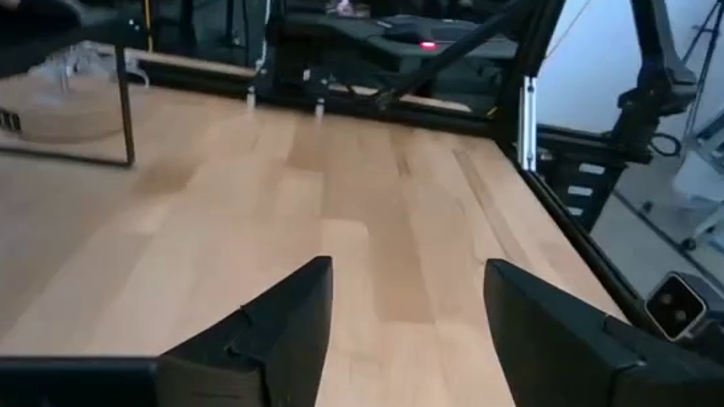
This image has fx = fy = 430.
Tell me the distance from the camera to pixel [370, 374].
Roughly 28.6 centimetres.
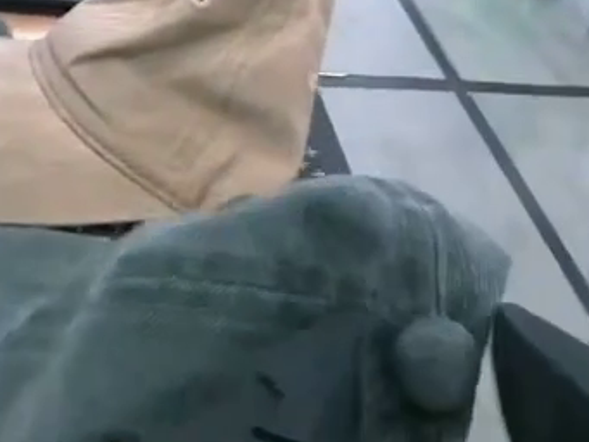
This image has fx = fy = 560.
Tell me the distance from the camera to pixel [275, 434].
Roughly 5.9 centimetres.
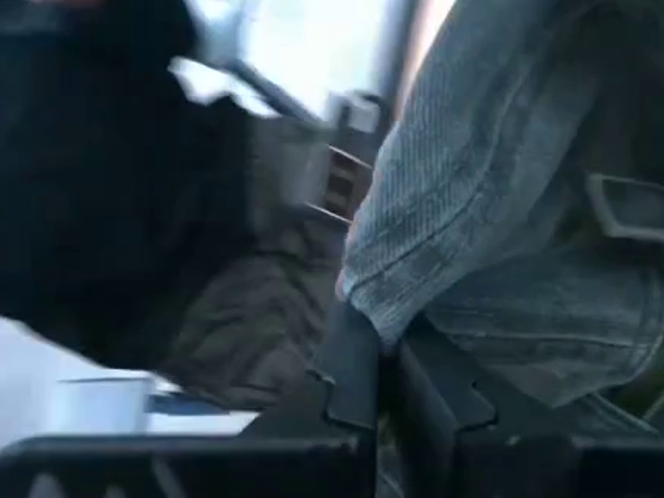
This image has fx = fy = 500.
Tell me the distance from the camera to pixel [188, 188].
Roughly 69.2 centimetres.
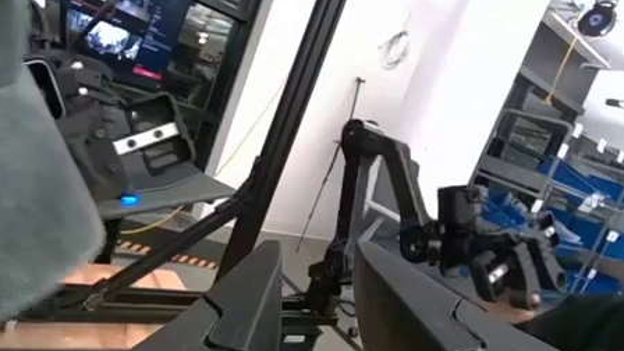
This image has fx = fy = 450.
Tell me the distance from the camera to pixel [219, 6].
Roughly 322.3 centimetres.
